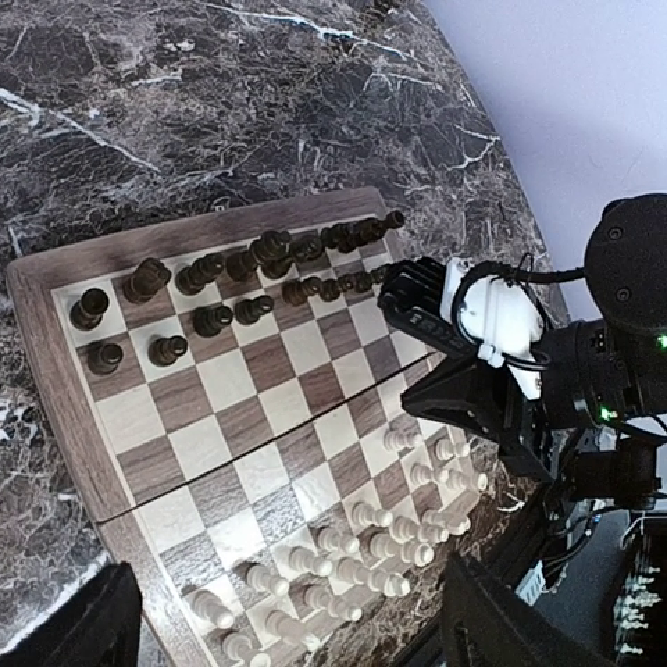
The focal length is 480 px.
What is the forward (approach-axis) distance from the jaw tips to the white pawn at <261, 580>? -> Approx. 4.2 in.
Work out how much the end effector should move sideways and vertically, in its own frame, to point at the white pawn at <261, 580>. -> Shift 0.5 in left and 5.6 in down.
